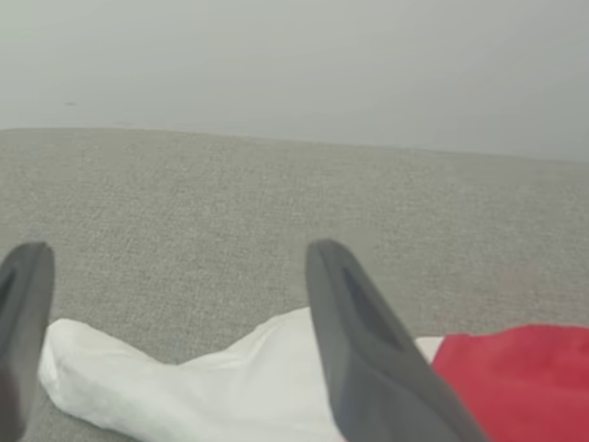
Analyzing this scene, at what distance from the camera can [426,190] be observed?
405 millimetres

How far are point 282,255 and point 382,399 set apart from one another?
0.830 feet

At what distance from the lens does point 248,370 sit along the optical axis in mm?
240

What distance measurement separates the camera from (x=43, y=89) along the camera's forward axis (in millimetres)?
700

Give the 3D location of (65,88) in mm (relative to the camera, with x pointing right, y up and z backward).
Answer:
(-258, 151, -694)

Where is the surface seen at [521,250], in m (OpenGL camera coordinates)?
(0.114, -0.015, -0.346)

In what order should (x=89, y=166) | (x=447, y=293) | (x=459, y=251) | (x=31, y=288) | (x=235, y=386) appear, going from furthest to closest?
(x=89, y=166), (x=459, y=251), (x=447, y=293), (x=235, y=386), (x=31, y=288)

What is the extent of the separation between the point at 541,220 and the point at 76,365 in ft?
0.879

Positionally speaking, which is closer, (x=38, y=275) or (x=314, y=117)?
(x=38, y=275)

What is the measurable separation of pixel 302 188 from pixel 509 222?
0.119 meters

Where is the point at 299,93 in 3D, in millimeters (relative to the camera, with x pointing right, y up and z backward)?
(3, 131, -663)

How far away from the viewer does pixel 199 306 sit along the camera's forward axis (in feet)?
0.971

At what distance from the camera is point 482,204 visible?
0.392 m

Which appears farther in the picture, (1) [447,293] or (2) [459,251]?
(2) [459,251]

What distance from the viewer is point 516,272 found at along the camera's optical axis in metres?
0.329

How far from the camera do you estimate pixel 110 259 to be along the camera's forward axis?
32.5cm

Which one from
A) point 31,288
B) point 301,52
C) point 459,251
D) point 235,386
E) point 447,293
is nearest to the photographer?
point 31,288

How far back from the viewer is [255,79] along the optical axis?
66.2 centimetres

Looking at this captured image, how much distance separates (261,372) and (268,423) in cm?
2.8

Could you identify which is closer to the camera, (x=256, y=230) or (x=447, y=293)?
(x=447, y=293)

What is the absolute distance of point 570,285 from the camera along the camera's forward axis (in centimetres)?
32.1

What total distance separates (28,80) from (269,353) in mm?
576

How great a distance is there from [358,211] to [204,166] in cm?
11.4
